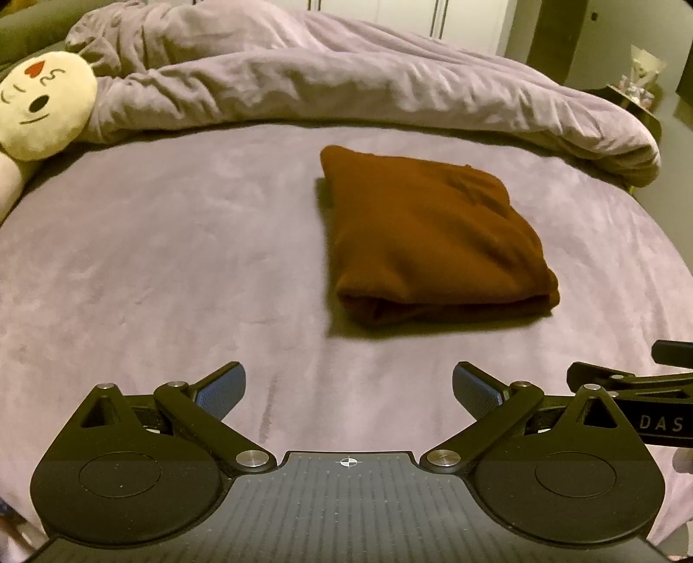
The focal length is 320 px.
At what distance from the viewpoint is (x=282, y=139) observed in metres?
0.50

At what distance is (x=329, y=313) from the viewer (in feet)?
0.92

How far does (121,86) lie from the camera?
1.419ft

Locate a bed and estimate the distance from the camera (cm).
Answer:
(173, 269), 30.1 cm

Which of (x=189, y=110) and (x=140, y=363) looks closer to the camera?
(x=140, y=363)

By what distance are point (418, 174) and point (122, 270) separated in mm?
353

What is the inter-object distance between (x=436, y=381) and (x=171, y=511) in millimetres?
229

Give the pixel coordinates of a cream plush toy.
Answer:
[41, 101]

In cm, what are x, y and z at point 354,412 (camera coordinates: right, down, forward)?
(0.5, 9.2, 22.4)

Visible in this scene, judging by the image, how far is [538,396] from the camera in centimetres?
8.2

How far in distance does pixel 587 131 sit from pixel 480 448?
0.75 meters

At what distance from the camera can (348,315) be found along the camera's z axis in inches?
11.05

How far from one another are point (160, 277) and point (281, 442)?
0.21 meters

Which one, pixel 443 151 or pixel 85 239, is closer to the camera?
pixel 85 239

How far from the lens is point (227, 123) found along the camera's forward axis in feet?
1.76

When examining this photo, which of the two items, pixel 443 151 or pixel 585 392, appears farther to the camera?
pixel 443 151

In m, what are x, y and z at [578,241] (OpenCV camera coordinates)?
(0.340, -0.066, 0.385)

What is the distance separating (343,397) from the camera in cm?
23.2

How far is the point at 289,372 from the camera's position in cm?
24.3
